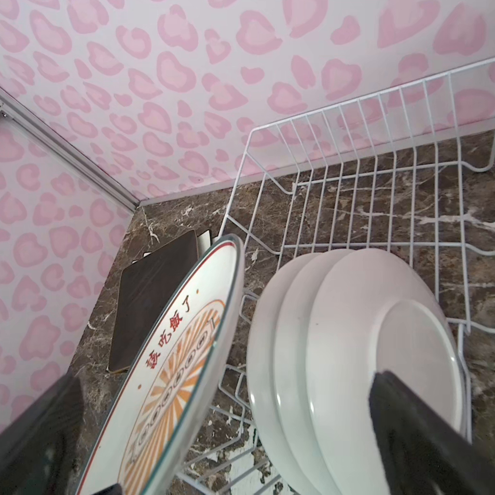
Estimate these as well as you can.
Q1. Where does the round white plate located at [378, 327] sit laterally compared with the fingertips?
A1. right by 0.12 meters

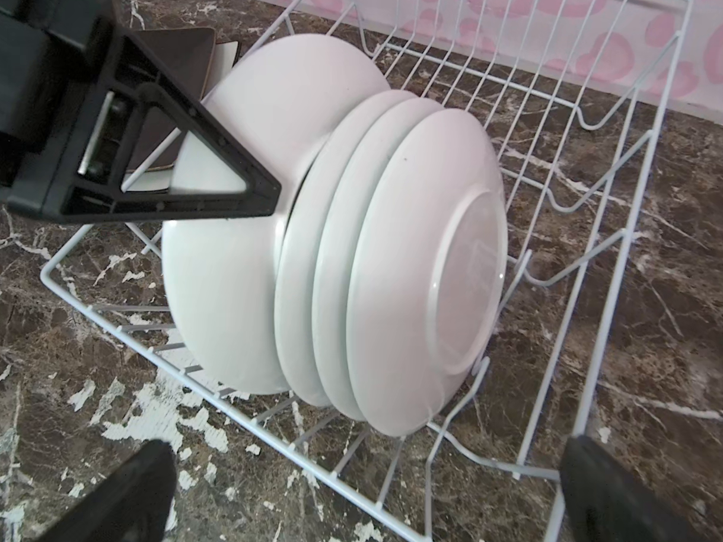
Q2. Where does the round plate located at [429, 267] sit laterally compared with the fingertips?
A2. right by 0.04 meters

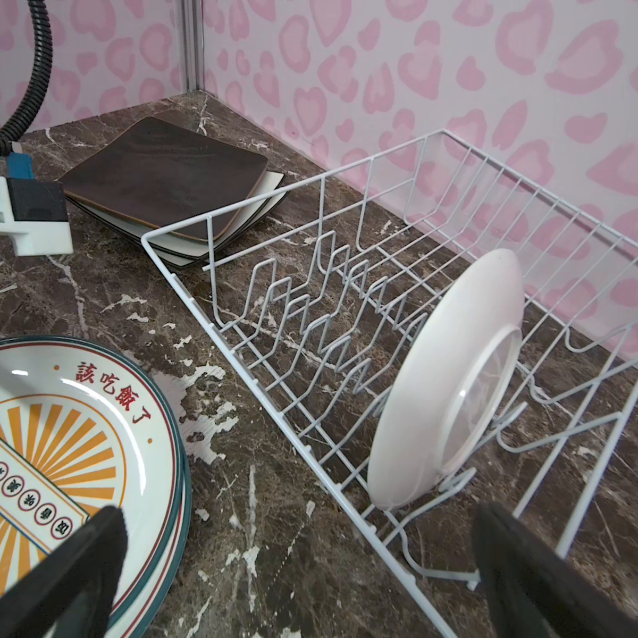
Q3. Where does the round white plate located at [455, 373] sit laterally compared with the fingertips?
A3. right by 0.09 meters

